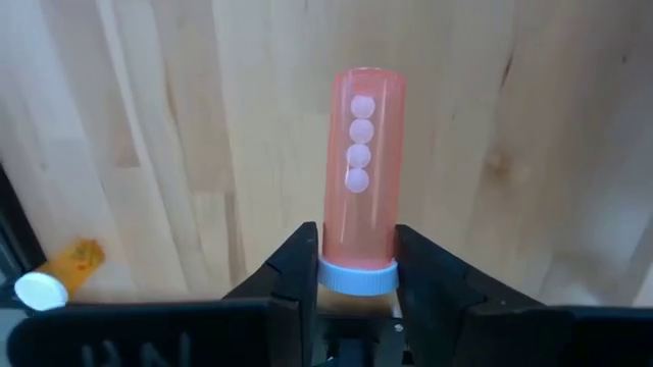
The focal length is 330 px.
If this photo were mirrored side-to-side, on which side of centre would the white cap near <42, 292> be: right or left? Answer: right
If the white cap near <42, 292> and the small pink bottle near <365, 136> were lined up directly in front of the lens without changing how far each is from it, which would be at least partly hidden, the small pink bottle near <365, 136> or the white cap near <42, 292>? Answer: the white cap
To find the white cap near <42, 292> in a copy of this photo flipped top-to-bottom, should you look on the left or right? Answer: left
